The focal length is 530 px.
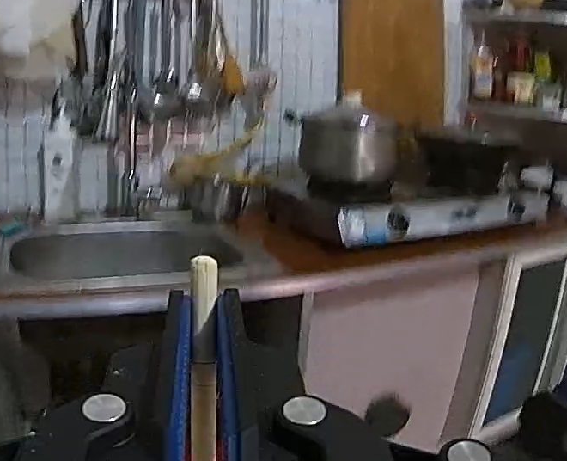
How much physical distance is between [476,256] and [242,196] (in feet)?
1.940

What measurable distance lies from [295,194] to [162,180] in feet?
1.141

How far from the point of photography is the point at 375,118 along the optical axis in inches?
45.50

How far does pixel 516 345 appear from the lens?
1350 mm

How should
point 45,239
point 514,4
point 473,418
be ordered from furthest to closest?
point 514,4 → point 473,418 → point 45,239

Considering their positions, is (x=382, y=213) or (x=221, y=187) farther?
(x=221, y=187)

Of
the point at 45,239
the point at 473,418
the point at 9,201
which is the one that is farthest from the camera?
the point at 473,418

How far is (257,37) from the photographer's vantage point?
136.6cm

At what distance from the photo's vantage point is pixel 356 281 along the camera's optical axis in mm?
989

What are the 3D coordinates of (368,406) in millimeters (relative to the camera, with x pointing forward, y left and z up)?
(1205, -210, -416)

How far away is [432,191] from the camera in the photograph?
1.314 meters

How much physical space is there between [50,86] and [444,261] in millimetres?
997

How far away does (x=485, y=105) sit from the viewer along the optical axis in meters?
1.709

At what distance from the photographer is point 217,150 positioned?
53.92 inches

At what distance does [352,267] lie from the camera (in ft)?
3.290

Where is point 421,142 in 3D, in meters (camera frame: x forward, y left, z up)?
(1.417, -0.383, 0.234)

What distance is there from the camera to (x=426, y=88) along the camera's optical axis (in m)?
1.659

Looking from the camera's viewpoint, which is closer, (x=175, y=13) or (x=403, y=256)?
(x=403, y=256)

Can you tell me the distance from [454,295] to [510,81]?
2.839 feet

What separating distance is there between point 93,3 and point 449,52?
3.933 feet

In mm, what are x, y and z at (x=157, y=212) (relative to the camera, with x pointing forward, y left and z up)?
(1302, 313, 43)

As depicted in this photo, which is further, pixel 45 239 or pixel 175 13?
pixel 175 13

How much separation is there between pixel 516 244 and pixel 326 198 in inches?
19.76
